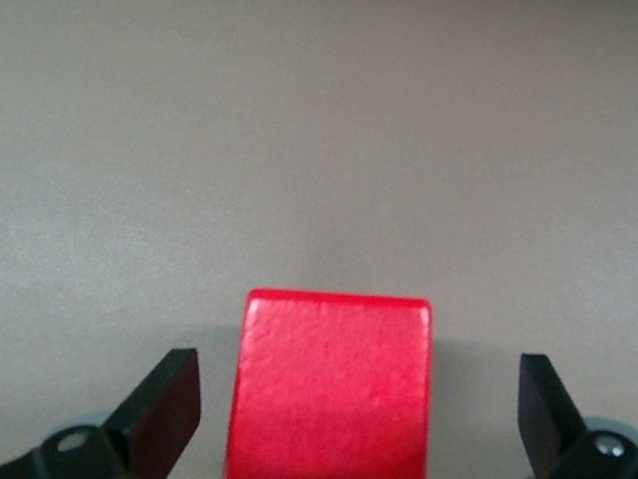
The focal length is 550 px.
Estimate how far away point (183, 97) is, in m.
0.262
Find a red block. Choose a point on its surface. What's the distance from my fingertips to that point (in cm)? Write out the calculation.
Where the fingertips would meet: at (364, 367), depth ~ 16.4 cm
Red block: at (330, 405), depth ~ 13.9 cm
Forward = object depth - fingertip depth = 13.9 - 16.4 = -2.5 cm
Right of the fingertips ~ -0.7 cm
Down from the fingertips ~ 0.1 cm
Total distance = sqrt(forward**2 + right**2 + down**2) = sqrt((-2.5)**2 + (-0.7)**2 + 0.1**2) = 2.6 cm
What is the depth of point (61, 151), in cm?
24.8
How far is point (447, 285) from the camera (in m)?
0.246
